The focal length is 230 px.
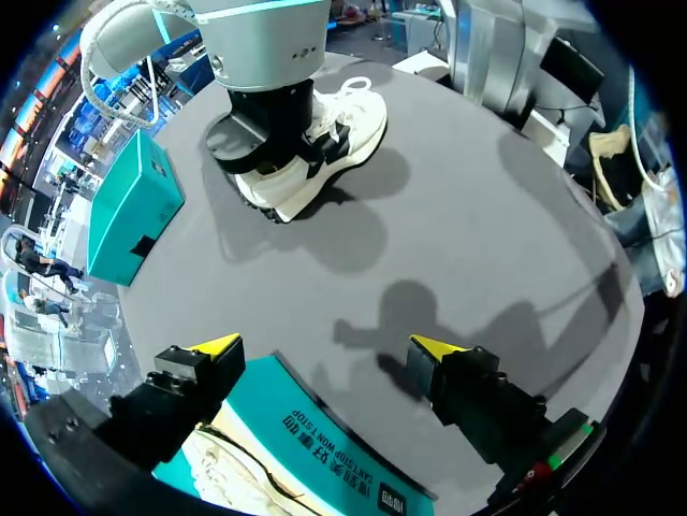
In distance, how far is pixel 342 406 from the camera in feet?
0.839

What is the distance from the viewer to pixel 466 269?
27.1 cm

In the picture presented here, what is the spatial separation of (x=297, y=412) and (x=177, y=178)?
0.598 meters

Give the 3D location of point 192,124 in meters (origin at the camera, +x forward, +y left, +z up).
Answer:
(0.552, 0.484, 0.448)

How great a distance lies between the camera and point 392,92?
388 millimetres

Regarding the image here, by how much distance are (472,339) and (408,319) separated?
0.094 meters

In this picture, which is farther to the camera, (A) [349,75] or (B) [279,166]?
(A) [349,75]

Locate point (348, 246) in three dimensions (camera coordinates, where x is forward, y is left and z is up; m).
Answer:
(0.316, -0.016, 0.015)

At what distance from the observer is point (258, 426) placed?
0.154m

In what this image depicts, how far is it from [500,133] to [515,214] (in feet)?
0.607

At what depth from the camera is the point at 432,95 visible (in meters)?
0.367

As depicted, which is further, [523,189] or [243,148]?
[523,189]

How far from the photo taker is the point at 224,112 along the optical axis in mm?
512

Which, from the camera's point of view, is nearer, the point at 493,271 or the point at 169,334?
the point at 493,271

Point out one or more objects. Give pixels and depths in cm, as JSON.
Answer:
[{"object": "white shoe", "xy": [344, 129], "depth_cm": 29.7}]

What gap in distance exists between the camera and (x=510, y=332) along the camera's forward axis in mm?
231

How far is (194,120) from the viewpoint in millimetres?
556

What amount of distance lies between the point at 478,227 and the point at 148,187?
0.601 m
